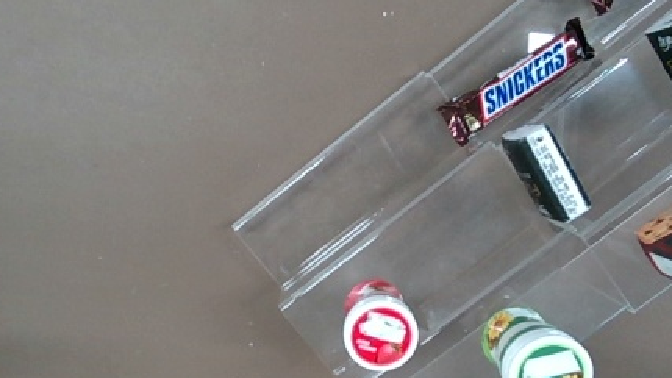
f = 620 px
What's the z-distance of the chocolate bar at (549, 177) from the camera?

17.2 inches

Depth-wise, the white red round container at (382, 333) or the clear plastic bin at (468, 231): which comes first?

the white red round container

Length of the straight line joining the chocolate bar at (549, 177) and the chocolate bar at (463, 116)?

4.0 inches

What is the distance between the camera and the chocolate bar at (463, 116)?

19.9 inches

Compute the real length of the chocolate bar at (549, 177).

3.0 inches

